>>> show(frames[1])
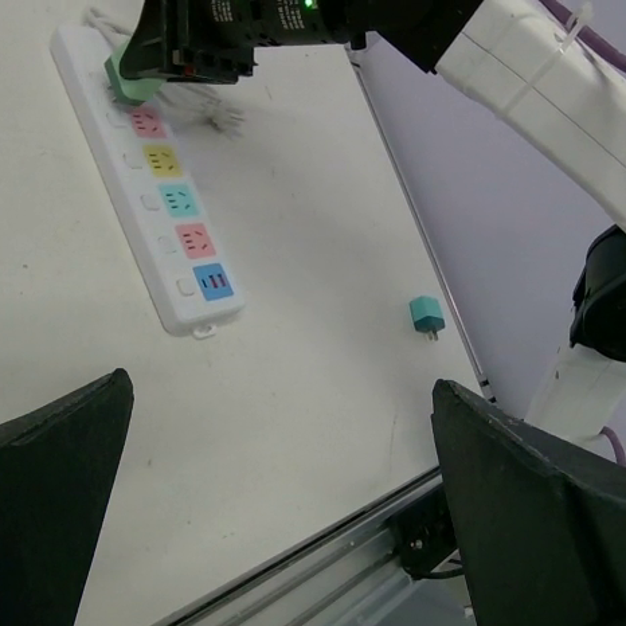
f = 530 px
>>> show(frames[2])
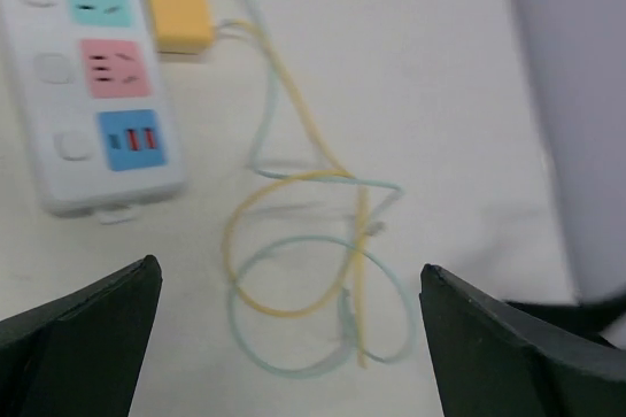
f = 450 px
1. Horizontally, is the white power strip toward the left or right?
left
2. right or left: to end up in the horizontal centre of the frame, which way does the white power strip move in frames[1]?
right
